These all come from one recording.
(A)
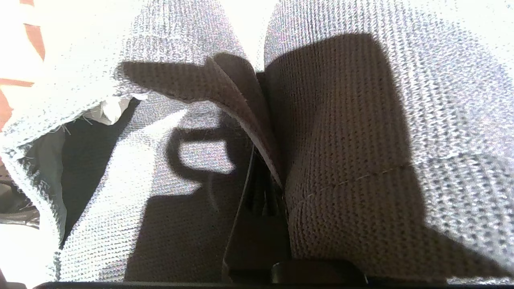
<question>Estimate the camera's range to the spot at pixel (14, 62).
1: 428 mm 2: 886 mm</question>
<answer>1</answer>
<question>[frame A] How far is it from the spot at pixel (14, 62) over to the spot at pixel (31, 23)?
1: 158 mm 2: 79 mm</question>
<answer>2</answer>
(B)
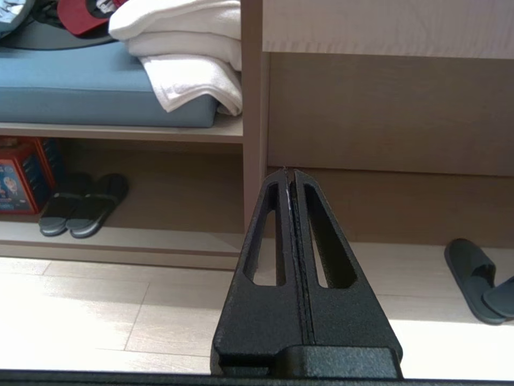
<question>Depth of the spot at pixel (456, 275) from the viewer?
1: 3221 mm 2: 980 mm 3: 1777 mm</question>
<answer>2</answer>
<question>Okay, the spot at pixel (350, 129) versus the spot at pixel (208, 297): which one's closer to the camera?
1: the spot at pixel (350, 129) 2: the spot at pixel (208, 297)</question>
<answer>2</answer>
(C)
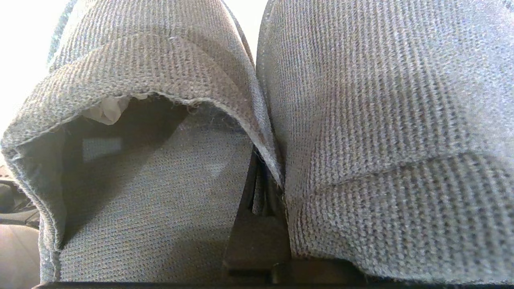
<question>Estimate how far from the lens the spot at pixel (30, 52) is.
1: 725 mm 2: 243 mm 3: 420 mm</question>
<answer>3</answer>
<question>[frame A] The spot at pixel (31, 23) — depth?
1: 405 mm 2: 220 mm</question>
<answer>1</answer>
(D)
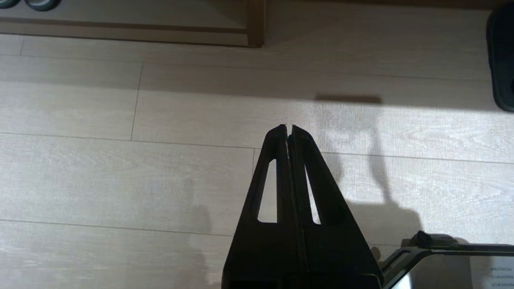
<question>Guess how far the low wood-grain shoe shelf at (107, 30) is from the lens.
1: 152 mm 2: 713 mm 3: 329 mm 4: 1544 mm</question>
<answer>2</answer>
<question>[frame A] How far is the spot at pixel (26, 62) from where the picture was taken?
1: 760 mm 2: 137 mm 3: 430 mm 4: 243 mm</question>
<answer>3</answer>
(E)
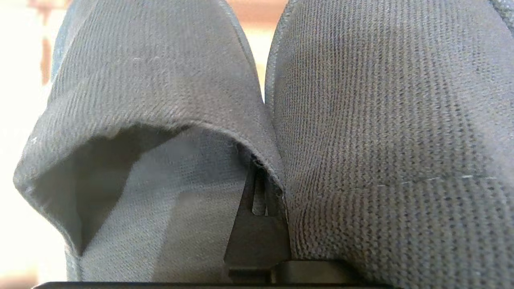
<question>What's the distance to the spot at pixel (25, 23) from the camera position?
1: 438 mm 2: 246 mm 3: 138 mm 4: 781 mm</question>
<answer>1</answer>
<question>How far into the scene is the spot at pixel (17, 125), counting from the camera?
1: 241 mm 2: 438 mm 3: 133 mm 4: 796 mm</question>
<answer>2</answer>
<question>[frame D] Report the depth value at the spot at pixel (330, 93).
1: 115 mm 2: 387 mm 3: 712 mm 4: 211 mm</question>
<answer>3</answer>
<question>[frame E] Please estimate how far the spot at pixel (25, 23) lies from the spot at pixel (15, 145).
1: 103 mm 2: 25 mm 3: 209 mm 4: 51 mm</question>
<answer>3</answer>
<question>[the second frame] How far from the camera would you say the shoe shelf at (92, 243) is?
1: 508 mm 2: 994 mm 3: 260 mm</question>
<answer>2</answer>
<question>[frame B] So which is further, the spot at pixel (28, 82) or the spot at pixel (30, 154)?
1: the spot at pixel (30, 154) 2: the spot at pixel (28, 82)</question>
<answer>1</answer>
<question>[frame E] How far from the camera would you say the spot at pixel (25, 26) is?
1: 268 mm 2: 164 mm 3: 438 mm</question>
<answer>3</answer>
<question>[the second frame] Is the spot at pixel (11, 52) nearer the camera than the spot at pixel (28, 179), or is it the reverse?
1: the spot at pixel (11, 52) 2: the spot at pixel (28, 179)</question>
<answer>1</answer>
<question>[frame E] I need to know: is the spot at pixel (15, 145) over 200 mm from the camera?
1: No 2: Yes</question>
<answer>2</answer>
